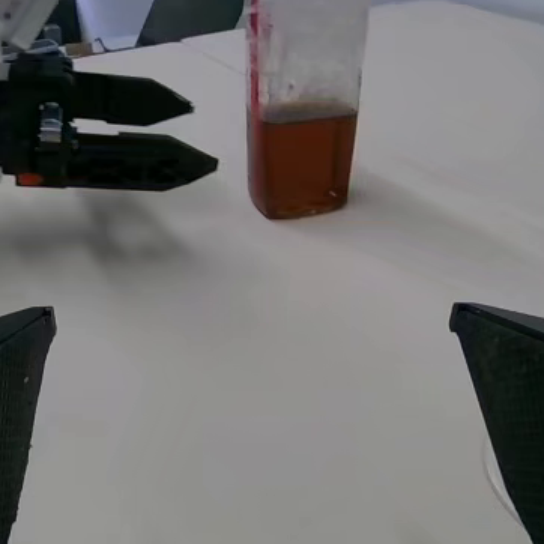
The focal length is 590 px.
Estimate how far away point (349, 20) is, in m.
0.307
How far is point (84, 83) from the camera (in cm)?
33.2
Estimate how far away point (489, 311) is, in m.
0.094
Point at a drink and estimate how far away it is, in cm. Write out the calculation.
Pixel: (301, 142)
Endpoints: (303, 102), (303, 215)
Apparent size = 215 − 102 = 113 px
Actual size ≈ 6.9 cm
Depth = focal length × actual size / apparent size = 590 × 6.9 / 113 = 36.0 cm
